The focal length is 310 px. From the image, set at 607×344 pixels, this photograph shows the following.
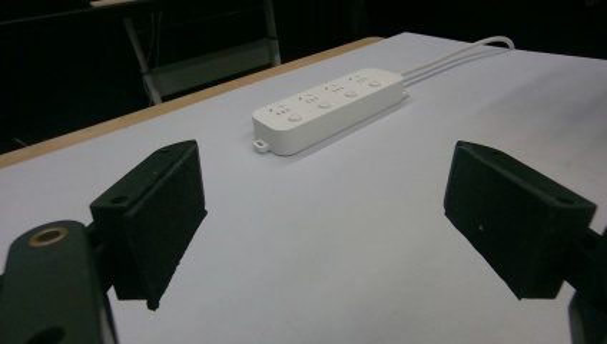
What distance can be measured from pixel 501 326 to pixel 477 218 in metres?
0.12

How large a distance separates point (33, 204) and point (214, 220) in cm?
19.8

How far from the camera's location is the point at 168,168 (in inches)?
3.34

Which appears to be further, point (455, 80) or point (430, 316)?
point (455, 80)

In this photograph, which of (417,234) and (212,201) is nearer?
(417,234)

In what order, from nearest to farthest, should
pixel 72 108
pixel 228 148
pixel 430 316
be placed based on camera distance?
pixel 430 316
pixel 228 148
pixel 72 108

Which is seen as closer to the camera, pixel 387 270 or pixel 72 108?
pixel 387 270

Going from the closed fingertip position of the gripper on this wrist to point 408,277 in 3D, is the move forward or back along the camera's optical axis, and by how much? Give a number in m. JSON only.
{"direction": "forward", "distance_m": 0.091}

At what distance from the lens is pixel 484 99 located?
1.319 feet

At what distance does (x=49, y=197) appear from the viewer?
315 mm

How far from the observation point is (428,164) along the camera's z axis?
30.0 cm

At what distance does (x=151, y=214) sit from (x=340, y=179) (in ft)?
0.76

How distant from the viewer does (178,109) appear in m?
0.47

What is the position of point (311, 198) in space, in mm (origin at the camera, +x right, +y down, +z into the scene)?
(7, 23, 276)

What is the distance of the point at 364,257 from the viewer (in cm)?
22.0

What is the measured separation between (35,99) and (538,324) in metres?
2.06

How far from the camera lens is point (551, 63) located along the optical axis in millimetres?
482

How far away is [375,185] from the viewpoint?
0.28 metres

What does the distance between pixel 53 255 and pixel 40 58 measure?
6.421 ft

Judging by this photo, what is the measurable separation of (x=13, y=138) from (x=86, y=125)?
0.31 m

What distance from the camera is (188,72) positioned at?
1.75m

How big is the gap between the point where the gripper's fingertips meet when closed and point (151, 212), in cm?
6.0

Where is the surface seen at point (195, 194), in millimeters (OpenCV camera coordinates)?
(-34, 7, 97)

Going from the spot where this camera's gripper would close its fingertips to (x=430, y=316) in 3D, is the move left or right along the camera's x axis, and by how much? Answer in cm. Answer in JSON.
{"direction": "right", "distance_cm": 6.4}

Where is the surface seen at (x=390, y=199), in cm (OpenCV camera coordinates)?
(7.3, 2.4, 26.5)

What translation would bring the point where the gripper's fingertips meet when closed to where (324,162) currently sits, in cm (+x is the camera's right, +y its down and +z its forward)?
(1.1, -1.2, 20.7)

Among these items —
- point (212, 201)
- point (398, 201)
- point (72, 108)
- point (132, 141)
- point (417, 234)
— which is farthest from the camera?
point (72, 108)
